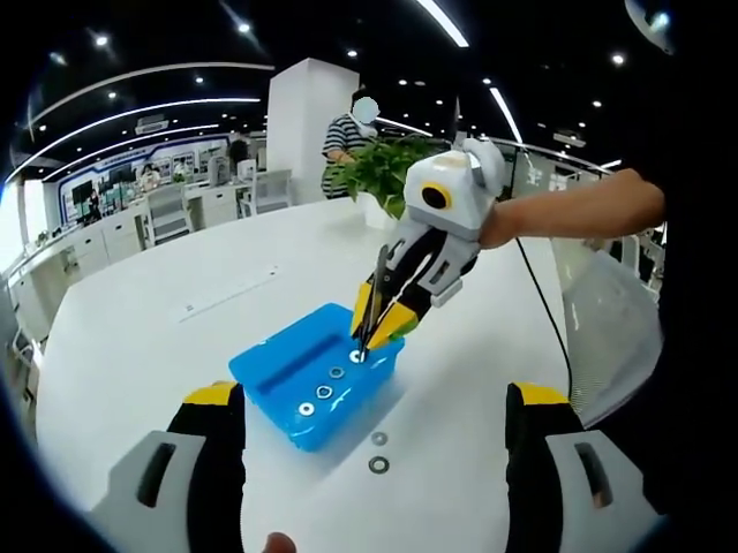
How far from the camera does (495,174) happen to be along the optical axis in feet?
0.531

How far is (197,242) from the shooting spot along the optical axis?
68.2 cm

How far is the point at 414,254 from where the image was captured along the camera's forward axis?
9.14 inches

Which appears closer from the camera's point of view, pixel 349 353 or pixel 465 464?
pixel 465 464

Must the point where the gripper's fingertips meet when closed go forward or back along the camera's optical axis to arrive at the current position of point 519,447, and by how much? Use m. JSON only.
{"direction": "back", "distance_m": 0.057}

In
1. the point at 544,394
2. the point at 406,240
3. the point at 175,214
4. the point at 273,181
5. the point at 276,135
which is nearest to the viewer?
the point at 544,394

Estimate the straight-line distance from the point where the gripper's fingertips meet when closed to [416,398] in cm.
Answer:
16.8

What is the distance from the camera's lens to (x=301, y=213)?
1021mm

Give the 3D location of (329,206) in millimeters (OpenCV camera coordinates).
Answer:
(-228, -358, 1186)

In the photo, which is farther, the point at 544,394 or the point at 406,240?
the point at 406,240

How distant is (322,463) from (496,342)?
0.301 metres

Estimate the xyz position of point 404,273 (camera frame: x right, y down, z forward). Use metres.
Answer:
(0.028, -0.004, 0.230)

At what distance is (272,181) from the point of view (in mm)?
2372

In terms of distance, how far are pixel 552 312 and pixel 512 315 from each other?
0.118 metres

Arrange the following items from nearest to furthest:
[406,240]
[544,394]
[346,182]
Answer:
[544,394]
[406,240]
[346,182]

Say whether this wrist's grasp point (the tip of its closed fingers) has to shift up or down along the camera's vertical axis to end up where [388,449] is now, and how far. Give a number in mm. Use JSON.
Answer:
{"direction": "down", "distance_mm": 110}

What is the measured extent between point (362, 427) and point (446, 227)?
0.705 feet

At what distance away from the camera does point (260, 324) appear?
1.159 ft

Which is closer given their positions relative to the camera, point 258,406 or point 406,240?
point 258,406

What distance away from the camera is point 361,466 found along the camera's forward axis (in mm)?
177

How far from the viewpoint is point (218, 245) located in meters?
0.648

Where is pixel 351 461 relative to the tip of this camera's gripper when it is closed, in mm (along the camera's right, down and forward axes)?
(-25, 115, 65)

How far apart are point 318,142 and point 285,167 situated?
1.932ft

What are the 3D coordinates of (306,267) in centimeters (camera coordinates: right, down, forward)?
(-15.5, -2.2, 54.1)

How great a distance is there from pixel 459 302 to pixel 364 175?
1.654 ft

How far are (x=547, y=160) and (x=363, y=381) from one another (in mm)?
6320

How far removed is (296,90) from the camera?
2497 millimetres
